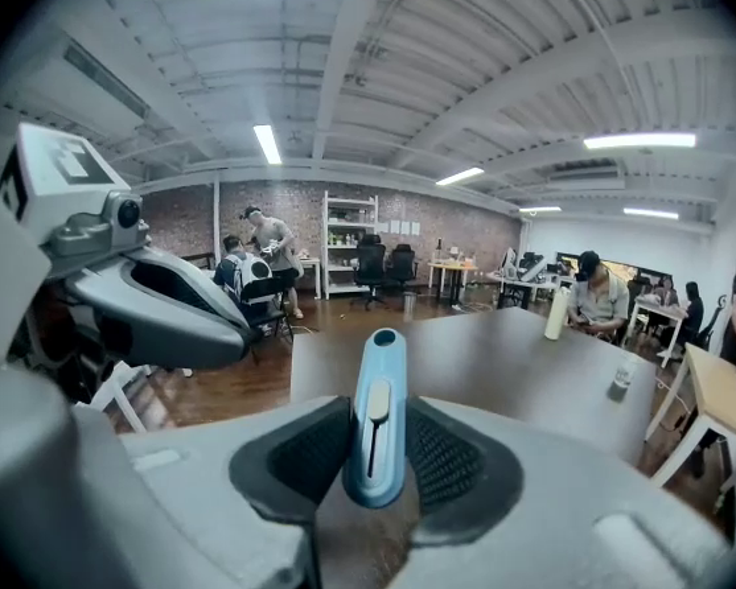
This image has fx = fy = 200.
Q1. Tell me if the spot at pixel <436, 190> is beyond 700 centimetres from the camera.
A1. no

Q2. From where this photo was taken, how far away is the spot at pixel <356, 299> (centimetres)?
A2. approximately 397.2 centimetres

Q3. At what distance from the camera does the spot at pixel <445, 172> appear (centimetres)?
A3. approximately 413.7 centimetres

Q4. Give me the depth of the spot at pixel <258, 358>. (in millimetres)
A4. approximately 1785 millimetres

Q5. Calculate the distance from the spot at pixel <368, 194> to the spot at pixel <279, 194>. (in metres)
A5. approximately 1.813 metres

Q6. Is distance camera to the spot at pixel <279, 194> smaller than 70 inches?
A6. no

